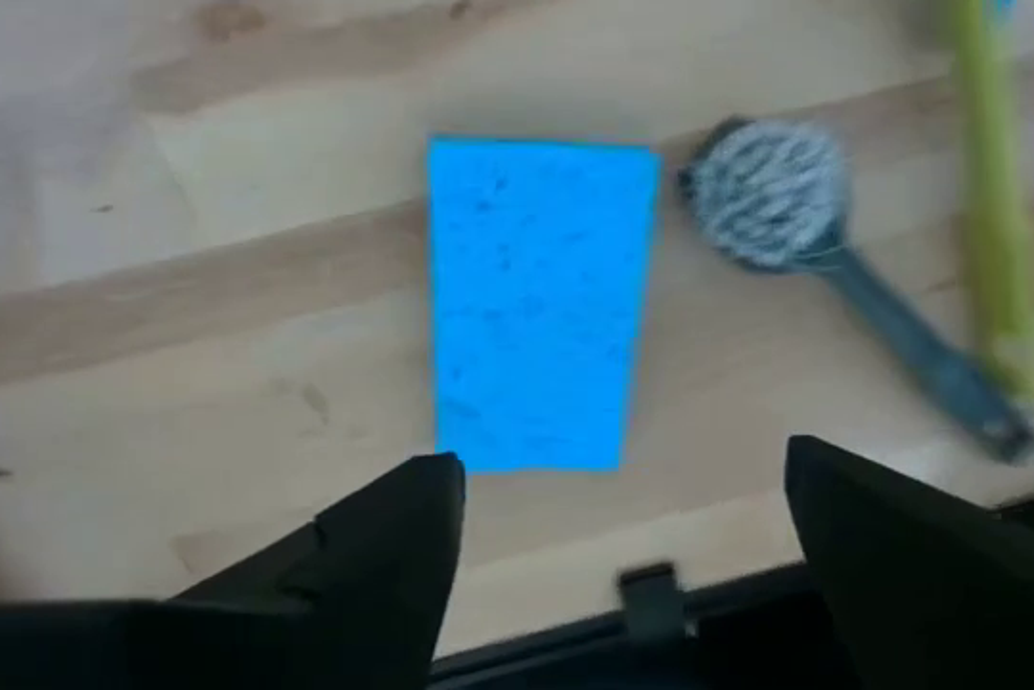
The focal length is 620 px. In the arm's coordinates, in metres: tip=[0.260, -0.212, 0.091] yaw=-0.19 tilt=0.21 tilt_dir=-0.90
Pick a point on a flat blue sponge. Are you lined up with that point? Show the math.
Flat blue sponge: at (542, 296)
Spot straight below the gripper: (551, 282)
Gap right in the image: about -0.002 m
Gap up in the image: about -0.004 m
Image right, in the arm's axes = (cos(yaw), sin(yaw)) = (cos(-0.19), sin(-0.19)) = (0.982, -0.189)
Image up, in the arm's axes = (-sin(yaw), cos(yaw)) = (0.189, 0.982)
Move = gap right * image right + gap up * image up = -0.002 * (0.982, -0.189) + (-0.004) * (0.189, 0.982) = (-0.003, -0.004) m
Goal = tip + move = (0.260, -0.212) + (-0.003, -0.004) = (0.257, -0.216) m
Distance to move = sqrt((-0.003)^2 + (-0.004)^2) = 0.005 m
Lined up (within 0.02 m)? 0.005 < 0.02, so yes
